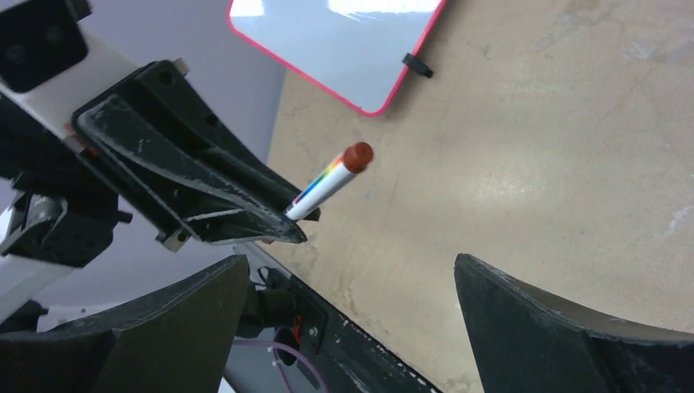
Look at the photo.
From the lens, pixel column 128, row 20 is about 61.8 centimeters away.
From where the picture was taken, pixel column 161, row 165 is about 18.3 centimeters away.
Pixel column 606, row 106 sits 29.1 centimeters from the camera.
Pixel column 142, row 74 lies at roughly 18.7 centimeters from the camera.
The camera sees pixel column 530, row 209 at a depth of 33.0 centimeters.
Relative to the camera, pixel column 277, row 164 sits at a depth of 73.5 centimeters.
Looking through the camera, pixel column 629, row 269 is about 26.8 centimeters away.
